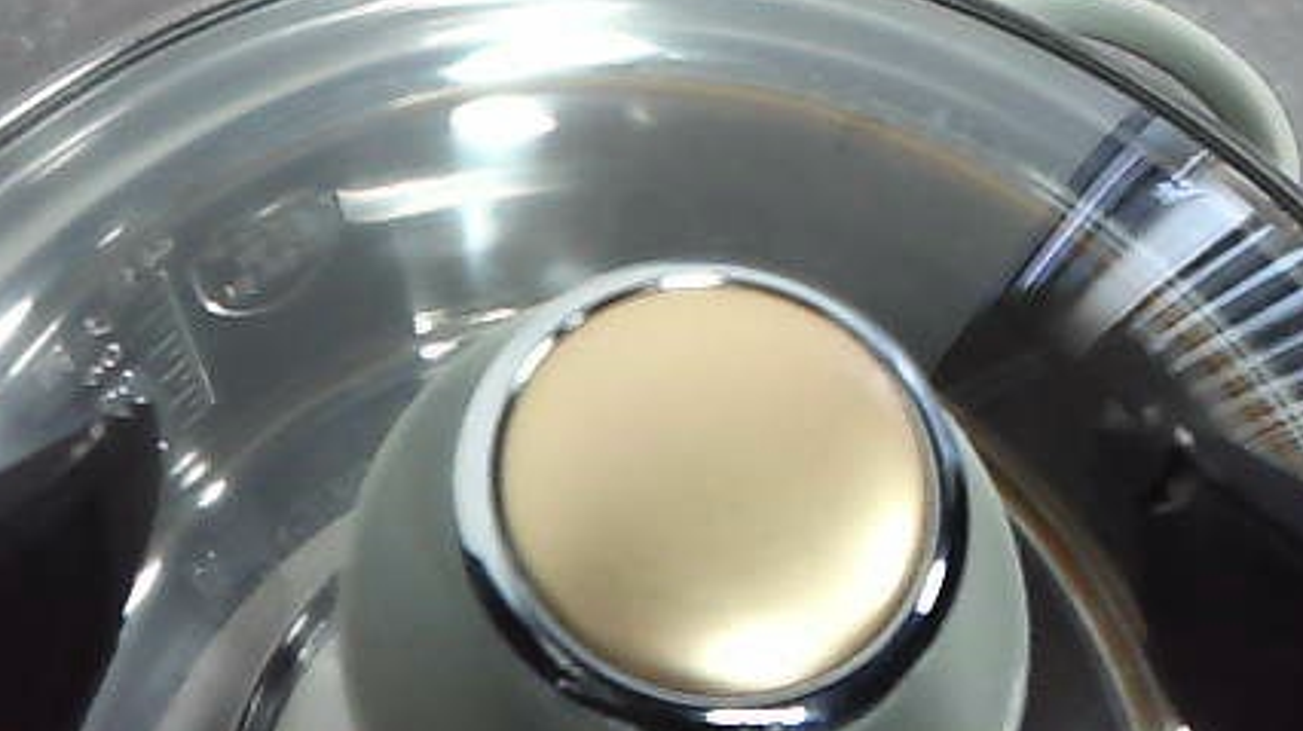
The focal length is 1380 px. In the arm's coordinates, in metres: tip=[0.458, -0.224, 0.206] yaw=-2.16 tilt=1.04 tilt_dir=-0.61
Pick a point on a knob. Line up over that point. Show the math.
Knob: pixel (701, 481)
Where the gripper would land: (630, 441)
Offset right in the image ≈ 0.006 m
Offset up in the image ≈ -0.006 m
Image right, in the arm's axes = (cos(yaw), sin(yaw)) = (cos(-2.16), sin(-2.16)) = (-0.556, -0.831)
Image up, in the arm's axes = (-sin(yaw), cos(yaw)) = (0.831, -0.556)
Move = offset right * image right + offset up * image up = 0.006 * (-0.556, -0.831) + (-0.006) * (0.831, -0.556) = (-0.008, -0.002) m
Goal = tip + move = (0.458, -0.224) + (-0.008, -0.002) = (0.450, -0.226) m
Distance to move = sqrt((-0.008)^2 + (-0.002)^2) = 0.008 m
Lined up before moving (within 0.02 m)? 0.008 < 0.02, so yes
